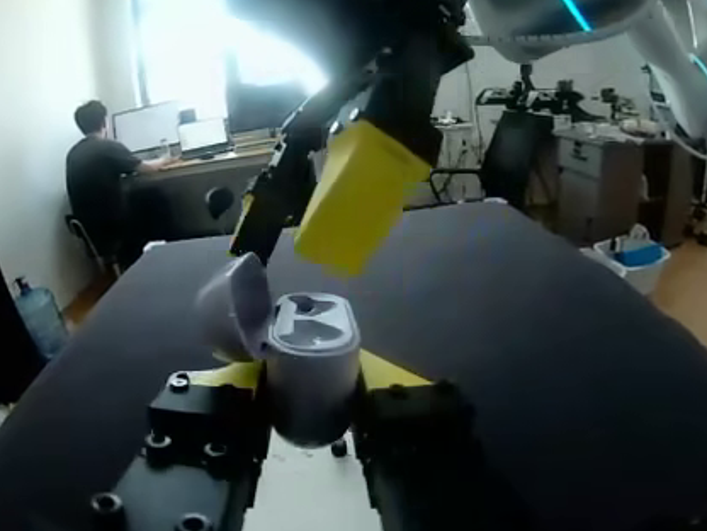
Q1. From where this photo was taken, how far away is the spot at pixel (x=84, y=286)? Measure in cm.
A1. 198.4 centimetres

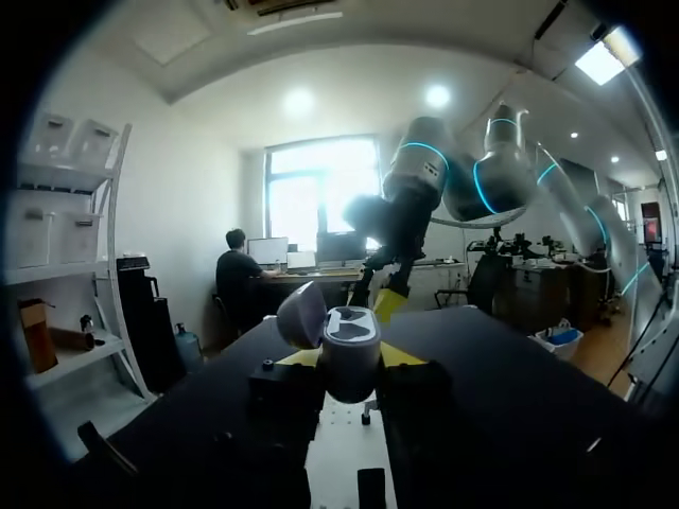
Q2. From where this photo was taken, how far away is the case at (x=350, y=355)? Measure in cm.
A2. 8.7 centimetres

